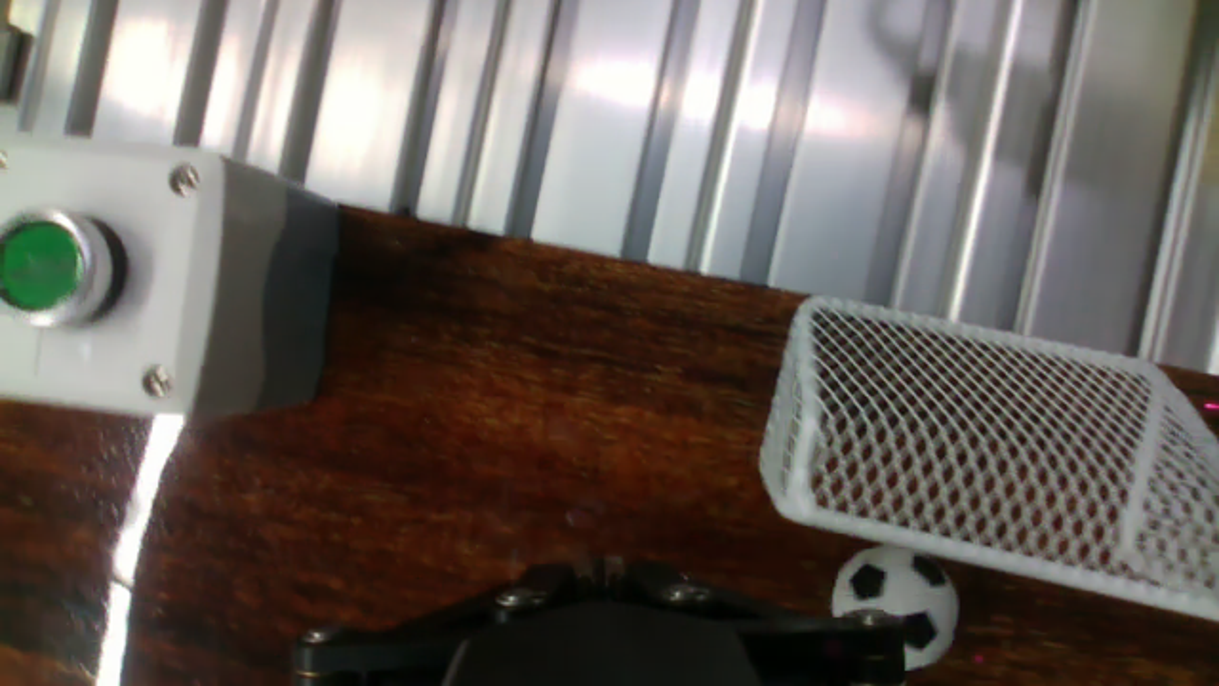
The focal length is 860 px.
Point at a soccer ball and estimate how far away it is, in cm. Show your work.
Position in the image: (896, 582)
Edge pixels: (849, 562), (951, 638)
Apparent size = √((951 − 849)² + (638 − 562)²) = 127 px
Actual size ≈ 3.8 cm
Distance from the camera = focal length × actual size / apparent size = 860 × 3.8 / 127 = 25.7 cm
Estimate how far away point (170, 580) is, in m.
0.29
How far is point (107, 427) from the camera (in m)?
0.30
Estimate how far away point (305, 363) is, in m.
0.28
